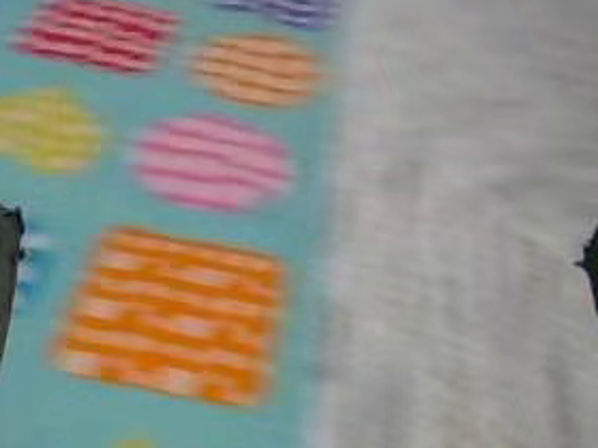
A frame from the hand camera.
Find the depth of the spot at (x=389, y=127). Use a full sentence.
=> Relative to the camera, the spot at (x=389, y=127) sits at a depth of 31.2 inches.
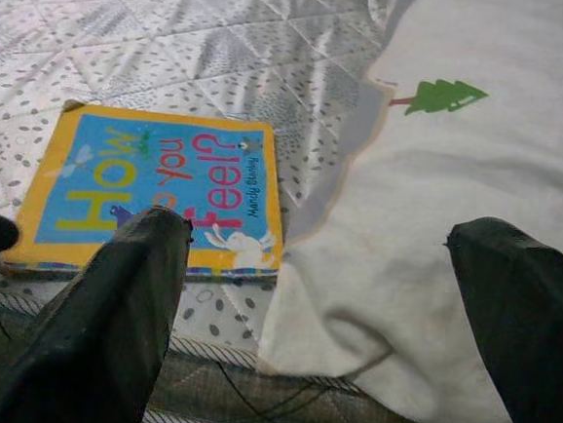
Find the depth of the spot at (x=64, y=178). Use a full sentence.
=> Relative to the camera, the spot at (x=64, y=178) sits at a depth of 12.1 inches.
